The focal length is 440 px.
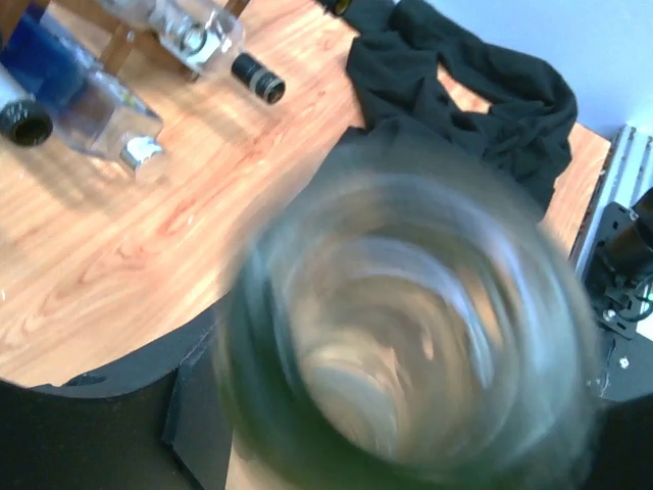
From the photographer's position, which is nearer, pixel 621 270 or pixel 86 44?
pixel 86 44

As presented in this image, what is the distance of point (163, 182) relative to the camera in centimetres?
45.0

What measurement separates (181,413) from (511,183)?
48.4cm

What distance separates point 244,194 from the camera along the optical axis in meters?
0.464

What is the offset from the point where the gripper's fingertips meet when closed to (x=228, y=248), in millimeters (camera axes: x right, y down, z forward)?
(-95, -17, 277)

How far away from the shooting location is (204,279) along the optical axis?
0.404 meters

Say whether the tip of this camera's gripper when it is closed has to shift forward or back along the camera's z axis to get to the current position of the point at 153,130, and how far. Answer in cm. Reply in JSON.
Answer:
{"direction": "forward", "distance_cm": 23.7}

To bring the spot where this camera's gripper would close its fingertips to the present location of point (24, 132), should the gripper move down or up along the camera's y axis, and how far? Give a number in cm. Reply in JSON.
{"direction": "up", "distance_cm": 8.7}

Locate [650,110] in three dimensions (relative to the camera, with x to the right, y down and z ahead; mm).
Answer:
(508, -210, 682)

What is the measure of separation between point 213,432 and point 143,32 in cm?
44.1

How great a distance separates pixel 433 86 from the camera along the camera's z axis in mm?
537

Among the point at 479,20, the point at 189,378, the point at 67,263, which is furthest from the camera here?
the point at 479,20

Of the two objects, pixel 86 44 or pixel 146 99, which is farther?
pixel 146 99

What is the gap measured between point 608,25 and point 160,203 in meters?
0.673

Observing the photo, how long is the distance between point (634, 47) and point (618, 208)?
0.851 ft

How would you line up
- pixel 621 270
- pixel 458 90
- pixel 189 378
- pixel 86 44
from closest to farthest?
pixel 189 378 → pixel 86 44 → pixel 621 270 → pixel 458 90

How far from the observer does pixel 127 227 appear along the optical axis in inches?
16.32

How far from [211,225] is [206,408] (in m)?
0.354

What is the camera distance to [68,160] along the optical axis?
43.8cm

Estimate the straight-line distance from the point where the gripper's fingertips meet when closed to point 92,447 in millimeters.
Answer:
100

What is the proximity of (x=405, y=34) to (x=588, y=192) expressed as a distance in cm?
35.2

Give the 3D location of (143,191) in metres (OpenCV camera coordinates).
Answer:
(-0.182, -0.053, 0.438)

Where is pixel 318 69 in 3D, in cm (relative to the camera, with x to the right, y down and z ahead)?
(-1.1, -23.9, 60.2)

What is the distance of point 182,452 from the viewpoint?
82 millimetres

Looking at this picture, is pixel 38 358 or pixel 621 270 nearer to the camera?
pixel 38 358

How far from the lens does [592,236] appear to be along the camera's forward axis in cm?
54.3

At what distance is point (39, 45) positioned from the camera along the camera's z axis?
0.378 m
